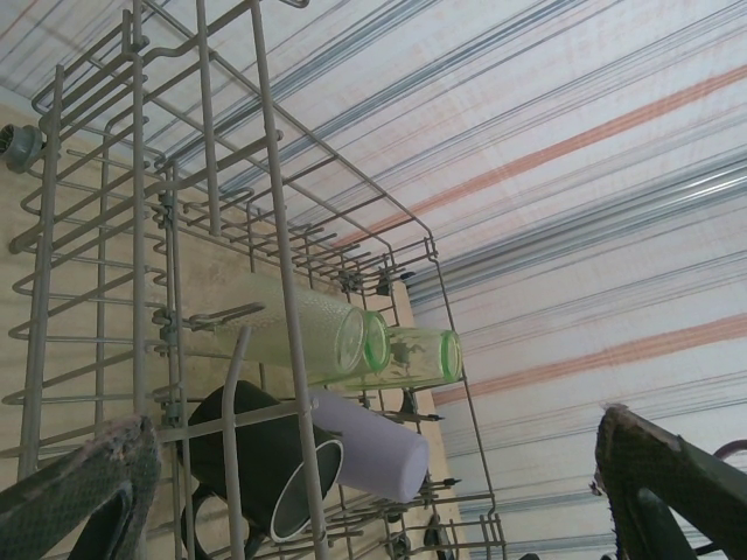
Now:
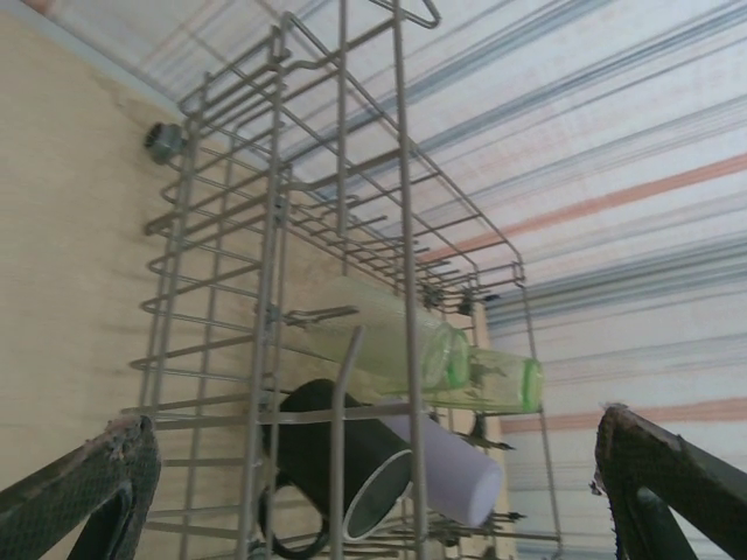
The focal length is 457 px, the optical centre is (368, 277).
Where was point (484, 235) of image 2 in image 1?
[395, 214]
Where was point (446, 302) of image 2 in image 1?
[364, 285]
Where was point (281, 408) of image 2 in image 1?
[190, 420]
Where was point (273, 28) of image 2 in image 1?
[125, 13]
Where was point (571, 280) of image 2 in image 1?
[483, 250]
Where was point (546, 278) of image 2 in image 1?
[461, 250]
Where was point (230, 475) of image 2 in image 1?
hidden
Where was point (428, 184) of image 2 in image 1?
[331, 169]
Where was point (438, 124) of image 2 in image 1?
[331, 107]
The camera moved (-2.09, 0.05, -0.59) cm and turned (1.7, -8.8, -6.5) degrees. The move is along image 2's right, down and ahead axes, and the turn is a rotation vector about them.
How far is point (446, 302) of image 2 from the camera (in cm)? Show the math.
Match in image 1: (364, 285)
Lens distortion: small
Corrected for the turn = (364, 285) rotated by (-1.7, 8.8, 6.5) degrees = (433, 302)
Disparity in x = 433 - 446 = -13 px
Pixels from centre = 433 - 368 = 65 px
Depth = (focal length * move right - pixels from centre * move ahead) / disparity = (457 * (-2.09) - 65 * (-0.59)) / (-13) = (-955.13 - (-38.35)) / (-13) = -916.78 / (-13) = 70.5 cm
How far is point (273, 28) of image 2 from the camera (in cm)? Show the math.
Match in image 1: (125, 13)
Lens distortion: small
Corrected for the turn = (125, 13) rotated by (-1.7, 8.8, 6.5) degrees = (239, 26)
Disparity in x = 239 - 273 = -34 px
Pixels from centre = 239 - 368 = -129 px
Depth = (focal length * move right - pixels from centre * move ahead) / disparity = (457 * (-2.09) - (-129) * (-0.59)) / (-34) = (-955.13 - 76.11) / (-34) = -1031.24 / (-34) = 30.3 cm
